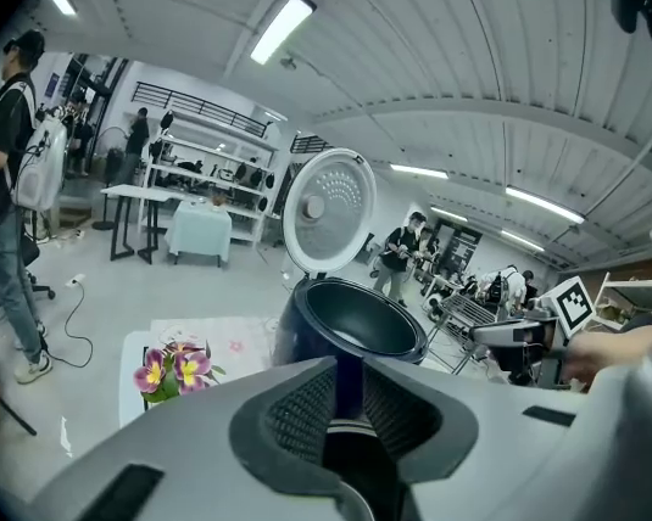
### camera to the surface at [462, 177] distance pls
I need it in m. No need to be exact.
3.0 m

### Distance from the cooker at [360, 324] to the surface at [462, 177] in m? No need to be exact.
4.1 m

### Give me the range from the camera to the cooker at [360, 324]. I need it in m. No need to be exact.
0.4 m

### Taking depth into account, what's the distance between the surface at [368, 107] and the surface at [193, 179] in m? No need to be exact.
3.0 m

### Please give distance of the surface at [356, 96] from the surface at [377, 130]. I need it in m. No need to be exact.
0.8 m

